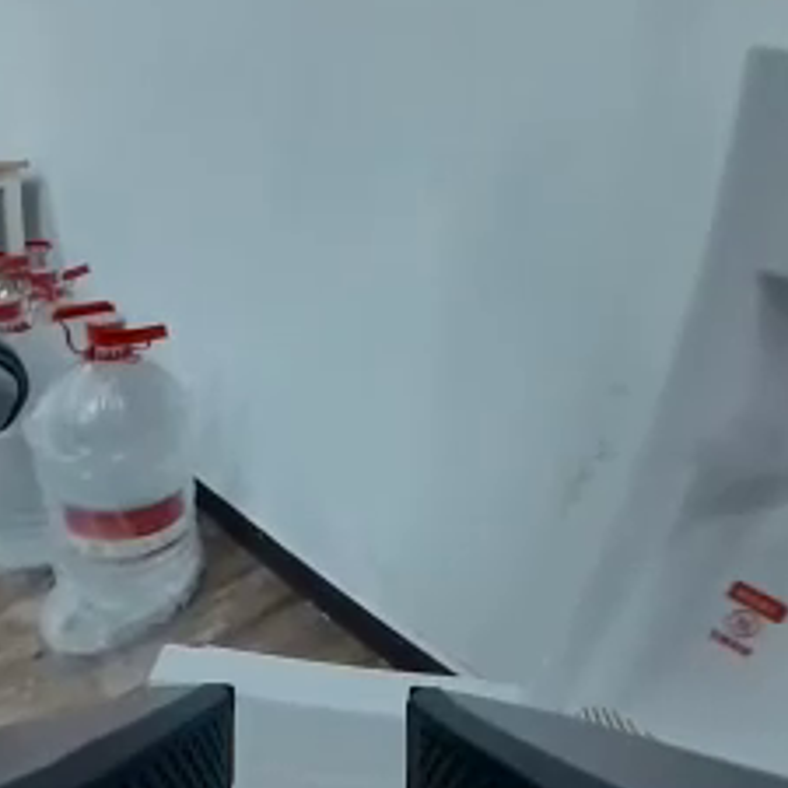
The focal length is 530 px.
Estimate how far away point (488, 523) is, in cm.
63.7
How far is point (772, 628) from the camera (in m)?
0.225
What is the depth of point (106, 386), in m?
0.722
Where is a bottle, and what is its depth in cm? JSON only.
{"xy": [113, 432], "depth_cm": 71.9}
